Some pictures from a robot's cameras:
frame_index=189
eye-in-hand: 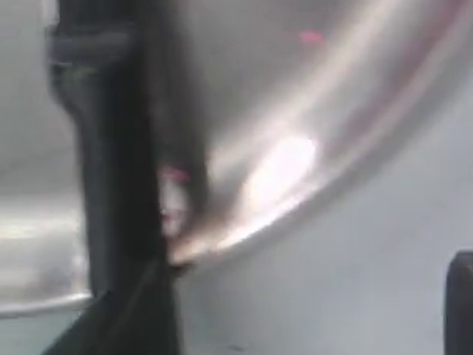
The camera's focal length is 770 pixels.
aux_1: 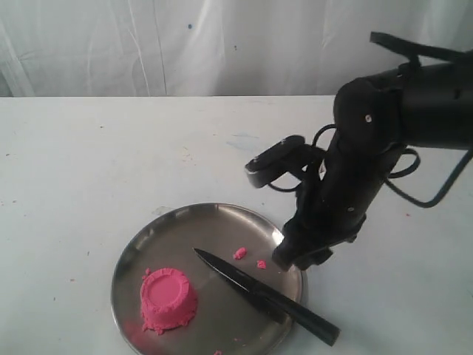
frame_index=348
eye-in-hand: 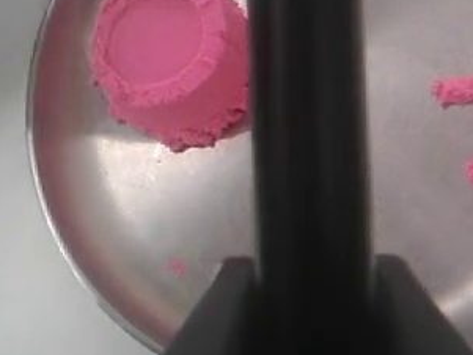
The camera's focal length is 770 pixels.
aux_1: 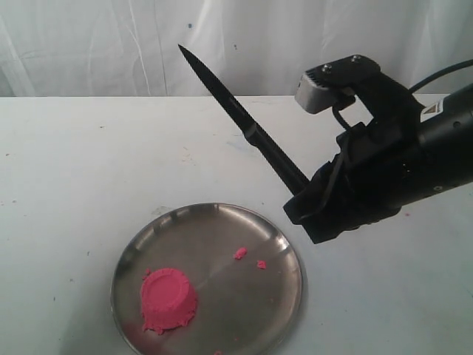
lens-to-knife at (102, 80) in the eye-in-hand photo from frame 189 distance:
16.4cm
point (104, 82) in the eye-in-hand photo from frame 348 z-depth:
33.2cm
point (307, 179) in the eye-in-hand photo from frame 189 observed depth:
19.1cm
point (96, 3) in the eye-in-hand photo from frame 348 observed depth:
37.3cm
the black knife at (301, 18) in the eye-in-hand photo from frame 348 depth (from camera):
10.6cm
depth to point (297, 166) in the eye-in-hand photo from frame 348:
10.5cm
